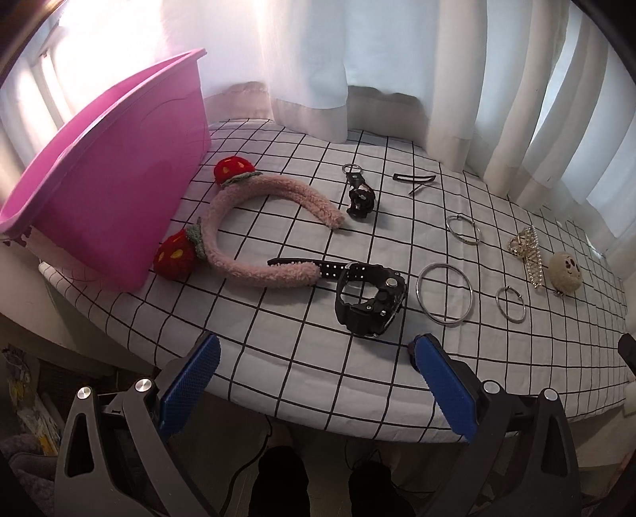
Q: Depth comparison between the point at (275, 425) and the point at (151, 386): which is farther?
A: the point at (275, 425)
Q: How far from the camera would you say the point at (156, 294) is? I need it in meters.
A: 0.238 m
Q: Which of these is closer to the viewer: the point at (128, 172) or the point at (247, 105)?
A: the point at (128, 172)
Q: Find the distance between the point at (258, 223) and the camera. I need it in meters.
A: 0.286 m
